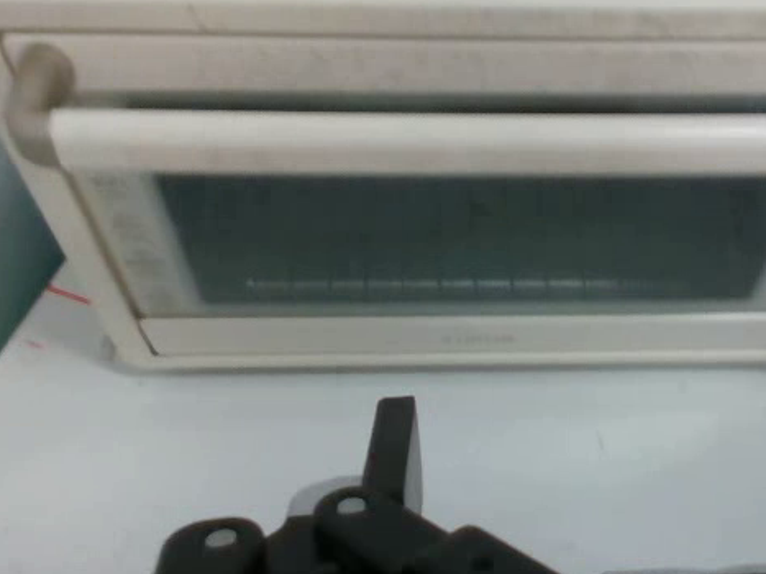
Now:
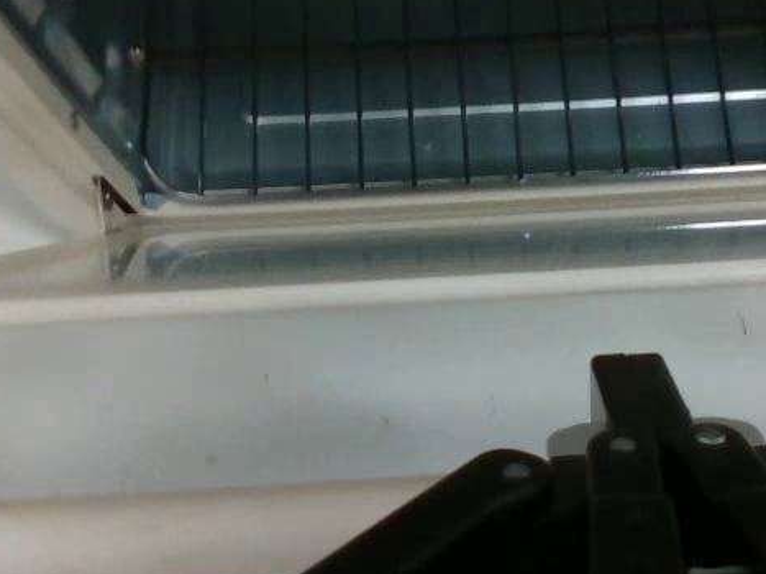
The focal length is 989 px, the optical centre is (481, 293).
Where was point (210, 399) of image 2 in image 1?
[201, 481]
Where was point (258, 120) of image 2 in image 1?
[256, 283]
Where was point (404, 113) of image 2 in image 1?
[362, 283]
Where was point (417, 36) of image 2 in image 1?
[375, 231]
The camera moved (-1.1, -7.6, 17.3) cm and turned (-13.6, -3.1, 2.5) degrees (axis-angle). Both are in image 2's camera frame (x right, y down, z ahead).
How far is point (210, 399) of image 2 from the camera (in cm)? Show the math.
In image 1: (201, 481)
Lens distortion: small
With the camera's turn undone = (201, 481) rotated by (13.6, 3.1, -2.5) degrees = (266, 254)
Parallax in y = 254 - 399 = -145 px
Pixels from centre = 254 - 293 = -39 px
Depth = (focal length · move down - pixels from centre · move ahead) / parallax = (989 · (-7.6) - (-39) · 17.3) / (-145) = (-7516.4 - (-674.7)) / (-145) = -6841.7 / (-145) = 47.2 cm
